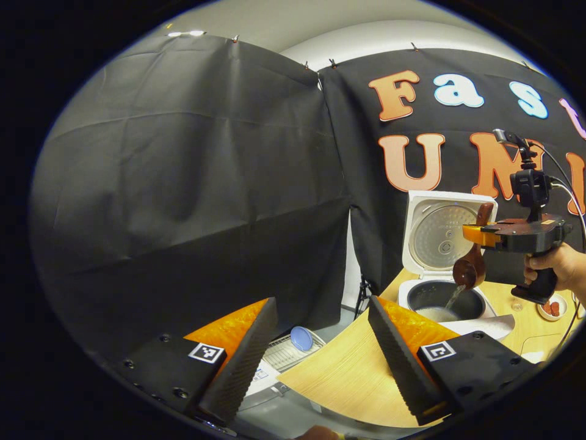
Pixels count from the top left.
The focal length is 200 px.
### Identify whichever of the spot at pixel <338, 266> and the spot at pixel <198, 263> lies farther from the camera.
the spot at pixel <338, 266>

### What's the depth to the spot at pixel <201, 93>?
447 mm

### Which is the more distant of the spot at pixel <183, 168> and the spot at pixel <339, 250>?
the spot at pixel <339, 250>

### I need to know: is the spot at pixel <223, 159> over 200 mm from the camera? Reply YES or NO.
YES

### I'm wondering how far the spot at pixel <338, 266> is from the spot at pixel <354, 146>.
801 mm

### what is distance of the spot at pixel <354, 146> to the camera
976 mm

### Estimate how far the spot at pixel <223, 159> lies from the spot at pixel <198, 263> in the physical scene.
343 mm

### How far off is the spot at pixel <339, 250> from the spot at pixel <183, 168>?
928 mm

